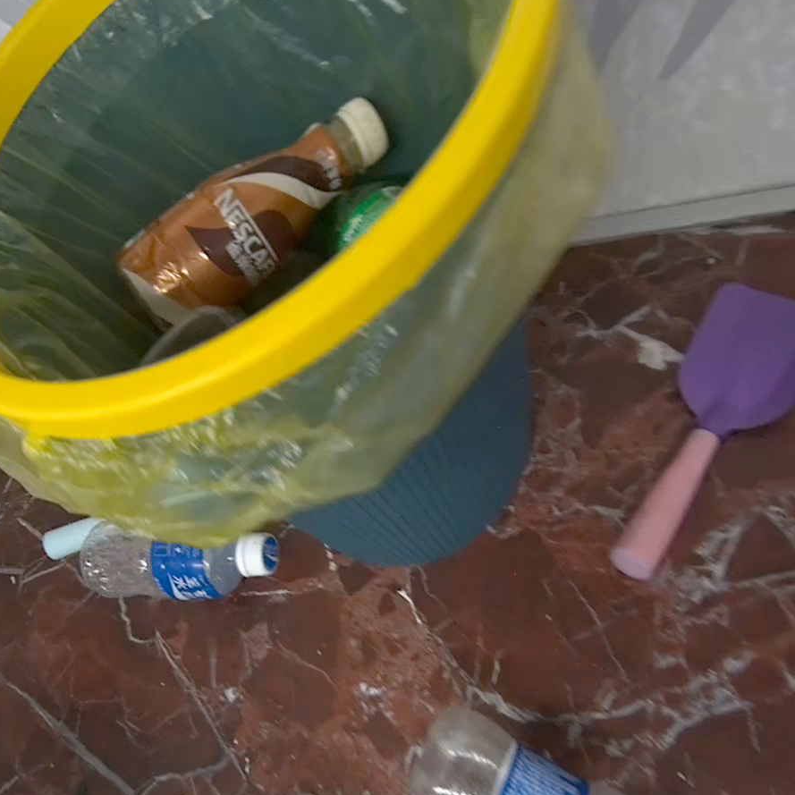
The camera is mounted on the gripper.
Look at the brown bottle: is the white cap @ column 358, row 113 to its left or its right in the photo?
right
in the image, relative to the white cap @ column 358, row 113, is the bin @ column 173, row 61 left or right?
left
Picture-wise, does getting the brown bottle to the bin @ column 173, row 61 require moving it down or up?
up
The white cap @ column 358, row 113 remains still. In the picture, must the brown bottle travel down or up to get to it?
up
